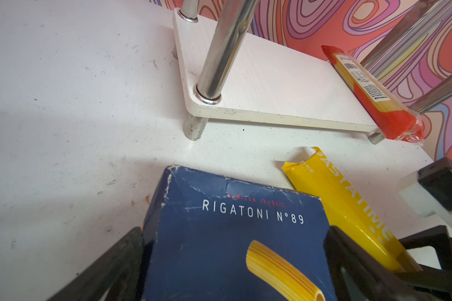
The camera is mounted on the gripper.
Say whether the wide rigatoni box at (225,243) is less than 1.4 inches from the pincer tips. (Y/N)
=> Y.
